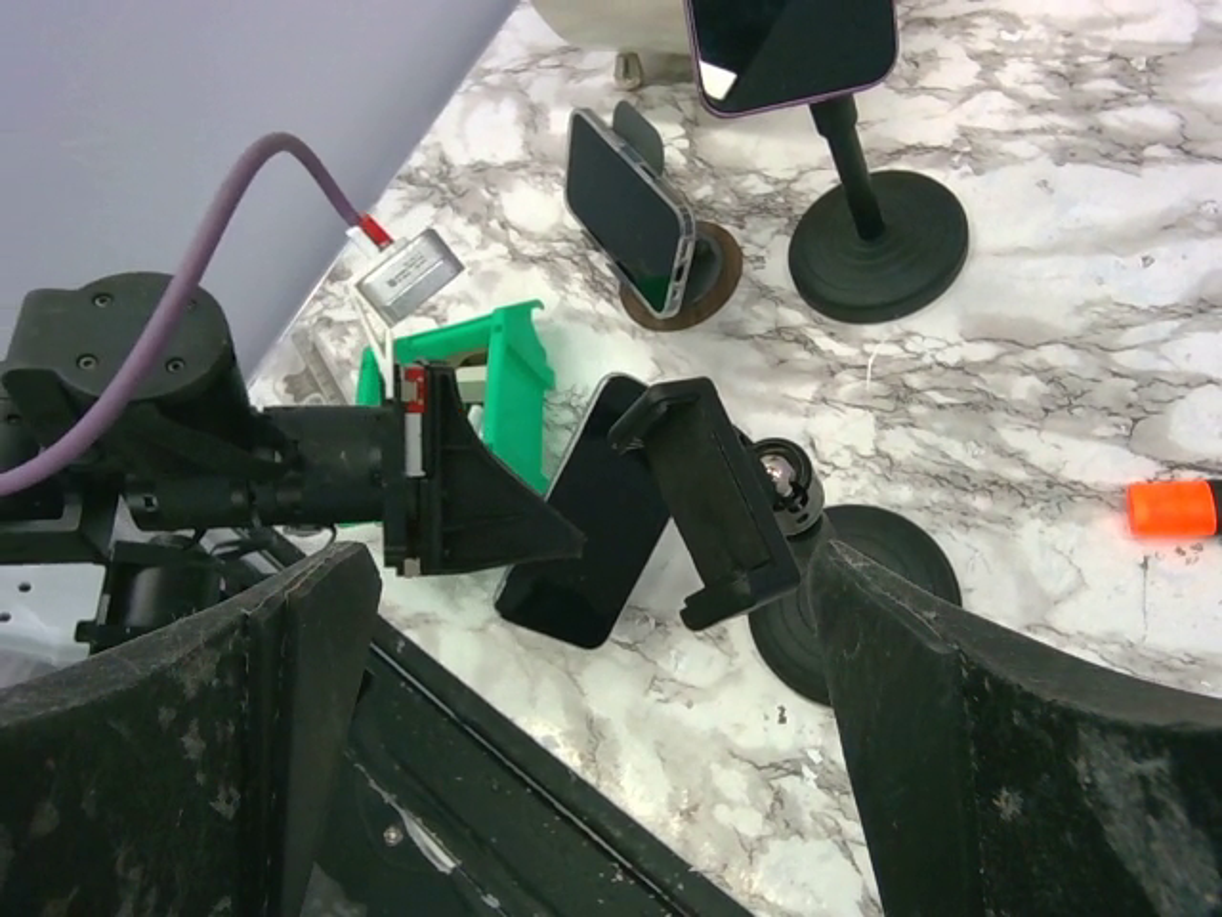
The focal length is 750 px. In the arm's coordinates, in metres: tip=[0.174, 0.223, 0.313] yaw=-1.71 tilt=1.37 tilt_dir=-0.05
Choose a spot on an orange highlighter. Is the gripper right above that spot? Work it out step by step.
Orange highlighter: pixel (1165, 507)
Going straight down, the gripper lands at: (838, 742)
Error right in the picture ≈ 0.172 m
Error up in the picture ≈ 0.094 m
Picture right, in the arm's axes = (cos(yaw), sin(yaw)) = (cos(-1.71), sin(-1.71)) = (-0.139, -0.990)
Picture up, in the arm's axes = (-sin(yaw), cos(yaw)) = (0.990, -0.139)
Move = error right · picture right + error up · picture up = 0.172 · (-0.139, -0.990) + 0.094 · (0.990, -0.139) = (0.069, -0.183) m
New position = tip + move = (0.174, 0.223) + (0.069, -0.183) = (0.243, 0.040) m
Distance to move = √(0.069² + (-0.183)²) = 0.196 m
Lined up (within 0.02 m)? 0.196 ≥ 0.02, so no
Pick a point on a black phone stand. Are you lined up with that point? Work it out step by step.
Black phone stand: pixel (881, 243)
Going straight down, the gripper lands at: (838, 742)
Error right in the picture ≈ 0.073 m
Error up in the picture ≈ 0.291 m
Picture right, in the arm's axes = (cos(yaw), sin(yaw)) = (cos(-1.71), sin(-1.71)) = (-0.139, -0.990)
Picture up, in the arm's axes = (-sin(yaw), cos(yaw)) = (0.990, -0.139)
Move = error right · picture right + error up · picture up = 0.073 · (-0.139, -0.990) + 0.291 · (0.990, -0.139) = (0.278, -0.113) m
New position = tip + move = (0.174, 0.223) + (0.278, -0.113) = (0.452, 0.110) m
Distance to move = √(0.278² + (-0.113)²) = 0.300 m
Lined up (within 0.02 m)? 0.300 ≥ 0.02, so no
